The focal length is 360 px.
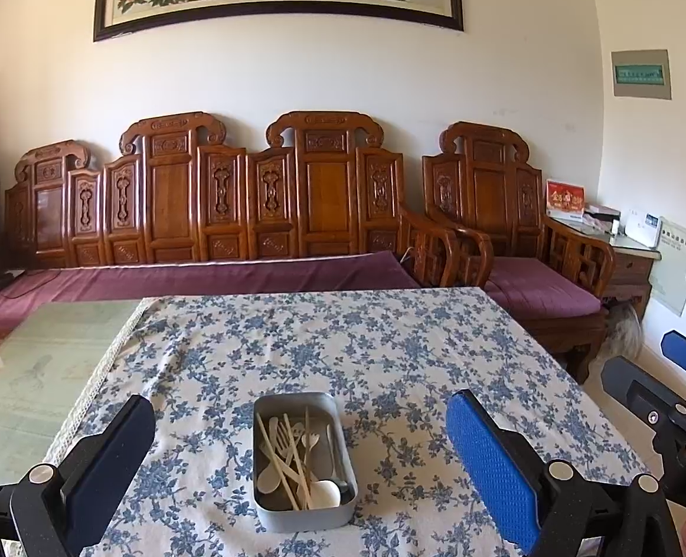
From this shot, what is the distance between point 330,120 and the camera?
60.08 inches

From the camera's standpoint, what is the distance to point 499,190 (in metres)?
1.697

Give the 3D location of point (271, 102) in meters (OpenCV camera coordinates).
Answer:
(-0.308, -0.806, 1.499)

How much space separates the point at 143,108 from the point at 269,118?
0.618 m

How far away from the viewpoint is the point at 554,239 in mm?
1642

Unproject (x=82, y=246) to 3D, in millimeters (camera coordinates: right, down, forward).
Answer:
(-1264, -174, 1445)

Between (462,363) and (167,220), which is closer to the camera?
(462,363)

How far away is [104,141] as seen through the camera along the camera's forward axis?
140.8 centimetres

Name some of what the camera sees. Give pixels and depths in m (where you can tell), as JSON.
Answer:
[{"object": "grey metal tray", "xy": [327, 515], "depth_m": 0.353}, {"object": "carved wooden sofa", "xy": [208, 223], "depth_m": 1.535}, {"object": "blue floral tablecloth", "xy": [385, 353], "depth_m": 0.741}, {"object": "glass-topped table", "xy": [25, 377]}, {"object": "armchair", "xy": [509, 235], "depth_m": 1.732}]

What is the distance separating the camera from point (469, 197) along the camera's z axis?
1682mm

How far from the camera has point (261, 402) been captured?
51.8cm

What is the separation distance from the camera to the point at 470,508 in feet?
1.295

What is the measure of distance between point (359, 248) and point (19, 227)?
1.824 m

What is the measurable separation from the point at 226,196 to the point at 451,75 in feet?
4.103

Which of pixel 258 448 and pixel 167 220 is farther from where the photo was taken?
pixel 167 220

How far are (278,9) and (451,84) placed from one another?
2.951 feet

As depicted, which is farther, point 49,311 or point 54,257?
point 54,257

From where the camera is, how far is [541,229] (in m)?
1.728
